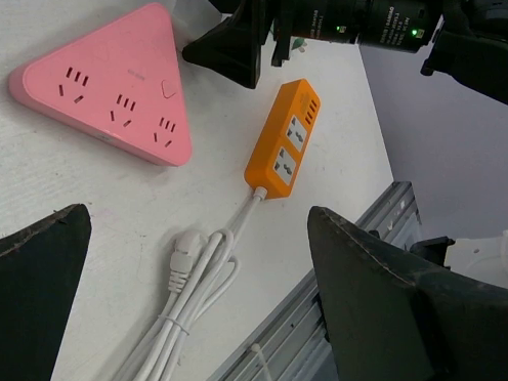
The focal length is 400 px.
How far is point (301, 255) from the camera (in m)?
0.511
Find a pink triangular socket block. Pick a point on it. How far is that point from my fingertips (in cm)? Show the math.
Where the fingertips would meet: pixel (197, 215), depth ≈ 14.9 cm
Pink triangular socket block: pixel (111, 83), depth ≈ 30.0 cm
Ahead = object depth - fingertip depth = 30.0 - 14.9 = 15.1 cm
Right of the fingertips ≈ -7.0 cm
Down from the fingertips ≈ -8.1 cm
Distance = √(ahead² + right² + down²) = √(15.1² + (-7.0)² + (-8.1)²) = 18.5 cm
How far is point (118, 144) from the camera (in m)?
0.322
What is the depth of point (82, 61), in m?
0.285
